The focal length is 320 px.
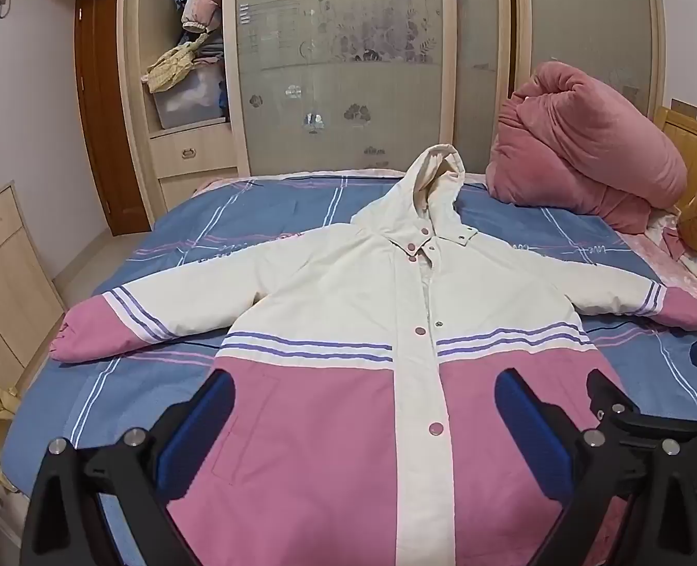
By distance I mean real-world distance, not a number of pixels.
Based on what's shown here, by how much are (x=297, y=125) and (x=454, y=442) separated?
1.09 metres

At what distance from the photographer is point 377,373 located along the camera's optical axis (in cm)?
36.4

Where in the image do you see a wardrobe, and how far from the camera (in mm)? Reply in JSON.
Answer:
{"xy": [342, 55], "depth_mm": 884}

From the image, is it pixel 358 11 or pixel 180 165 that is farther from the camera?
pixel 180 165

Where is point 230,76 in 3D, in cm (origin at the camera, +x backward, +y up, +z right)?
(-91.2, 73.1, -43.2)

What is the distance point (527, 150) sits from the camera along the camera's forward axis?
0.75 m

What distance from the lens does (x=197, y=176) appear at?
120.6cm

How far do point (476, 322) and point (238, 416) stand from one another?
337 millimetres

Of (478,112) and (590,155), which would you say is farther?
(478,112)

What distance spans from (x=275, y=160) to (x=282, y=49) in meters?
0.43

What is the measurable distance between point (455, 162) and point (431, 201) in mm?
151

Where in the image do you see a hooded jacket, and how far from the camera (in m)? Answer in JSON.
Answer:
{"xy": [342, 288], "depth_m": 0.505}

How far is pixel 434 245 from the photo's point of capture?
58.7cm

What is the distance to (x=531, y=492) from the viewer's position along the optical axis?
8.84 inches

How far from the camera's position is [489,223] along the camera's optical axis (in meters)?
0.73

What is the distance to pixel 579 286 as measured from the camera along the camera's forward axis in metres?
0.44

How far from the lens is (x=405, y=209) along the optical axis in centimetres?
60.5

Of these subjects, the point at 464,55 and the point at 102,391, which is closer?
the point at 102,391

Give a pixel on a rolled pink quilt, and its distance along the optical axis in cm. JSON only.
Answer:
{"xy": [580, 142], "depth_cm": 60.4}

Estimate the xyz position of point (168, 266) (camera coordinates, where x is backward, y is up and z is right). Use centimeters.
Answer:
(-60.6, 3.5, -38.5)

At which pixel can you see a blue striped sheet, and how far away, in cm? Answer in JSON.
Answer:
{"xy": [259, 221], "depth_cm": 73.7}
